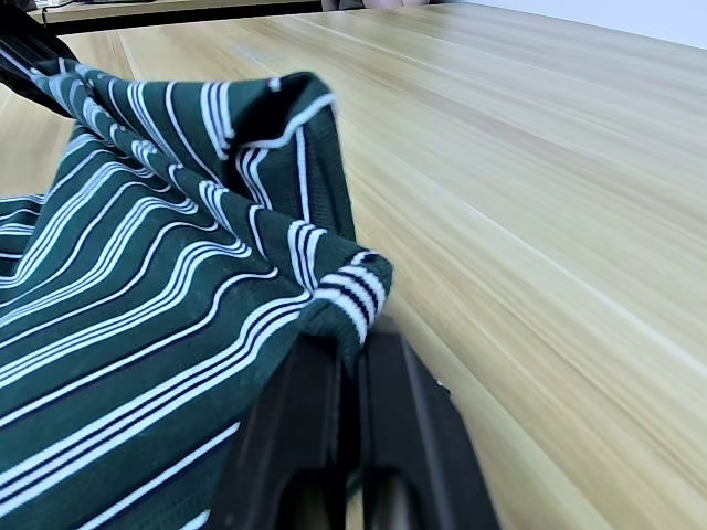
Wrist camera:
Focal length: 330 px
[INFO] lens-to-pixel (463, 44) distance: 0.527 m
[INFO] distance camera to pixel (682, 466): 0.109 m
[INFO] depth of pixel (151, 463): 0.098 m
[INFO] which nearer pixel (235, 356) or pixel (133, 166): pixel (235, 356)
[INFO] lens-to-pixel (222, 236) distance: 0.153 m
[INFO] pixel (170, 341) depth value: 0.125 m
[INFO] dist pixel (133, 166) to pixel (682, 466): 0.276 m
